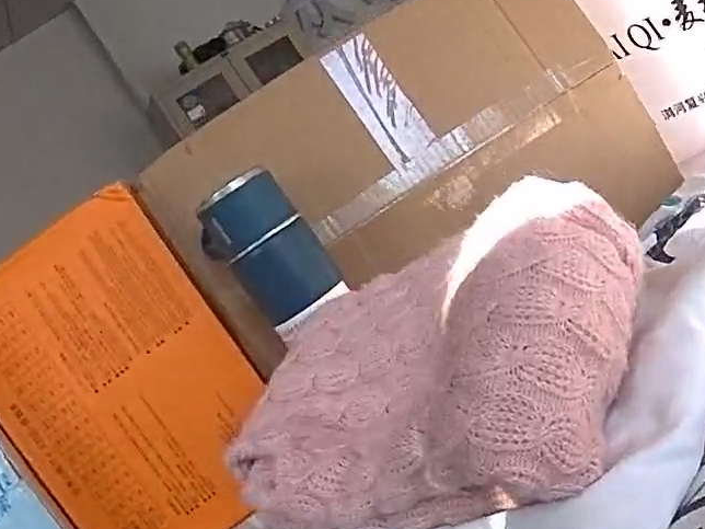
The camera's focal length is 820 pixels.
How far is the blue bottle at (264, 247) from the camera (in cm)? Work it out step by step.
Physical size ≈ 6.0 cm
Edges: (235, 269), (303, 219)
Apparent size = √((303 − 235)² + (269 − 219)²) = 84 px
Distance = focal length × physical size ÷ apparent size = 820 × 6.0 ÷ 84 = 58.6 cm
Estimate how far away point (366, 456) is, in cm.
34.1
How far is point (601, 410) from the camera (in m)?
0.309
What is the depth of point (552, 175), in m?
0.675
